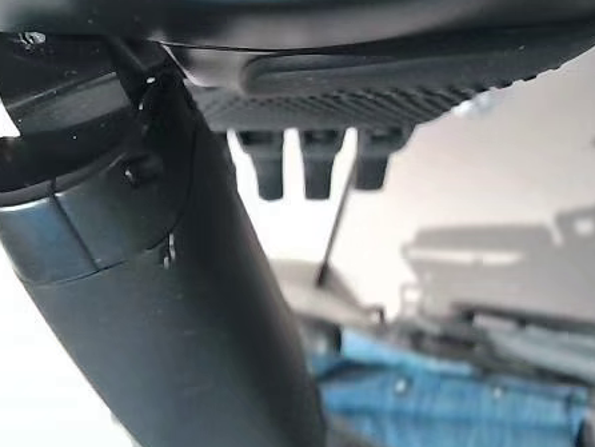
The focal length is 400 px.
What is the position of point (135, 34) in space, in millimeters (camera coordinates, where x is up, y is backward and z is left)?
(24, -52, 21)

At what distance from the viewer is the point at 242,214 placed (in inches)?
2.92

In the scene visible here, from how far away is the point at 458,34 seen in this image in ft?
0.185

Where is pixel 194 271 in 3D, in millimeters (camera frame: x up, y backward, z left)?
(-8, -62, 16)

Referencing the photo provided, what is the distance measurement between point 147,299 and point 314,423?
2.17 inches

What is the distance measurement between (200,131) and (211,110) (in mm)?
26

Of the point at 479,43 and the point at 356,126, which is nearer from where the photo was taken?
the point at 479,43

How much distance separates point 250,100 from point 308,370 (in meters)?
0.061

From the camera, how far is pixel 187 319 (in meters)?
0.064

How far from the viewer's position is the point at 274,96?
0.217ft

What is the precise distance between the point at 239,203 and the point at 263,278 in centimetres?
1.5

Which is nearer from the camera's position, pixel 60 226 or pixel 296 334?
pixel 60 226

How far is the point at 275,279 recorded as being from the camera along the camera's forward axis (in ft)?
0.273

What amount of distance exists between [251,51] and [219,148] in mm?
20

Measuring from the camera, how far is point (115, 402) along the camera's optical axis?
6.8 centimetres

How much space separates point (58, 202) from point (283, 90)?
36mm

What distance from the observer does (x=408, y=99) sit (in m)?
0.077

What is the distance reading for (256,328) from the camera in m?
0.074

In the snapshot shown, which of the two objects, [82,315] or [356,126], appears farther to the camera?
[356,126]

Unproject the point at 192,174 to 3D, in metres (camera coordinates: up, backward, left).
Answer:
(0.008, -0.062, 0.016)

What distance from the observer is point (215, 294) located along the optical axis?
2.59 inches
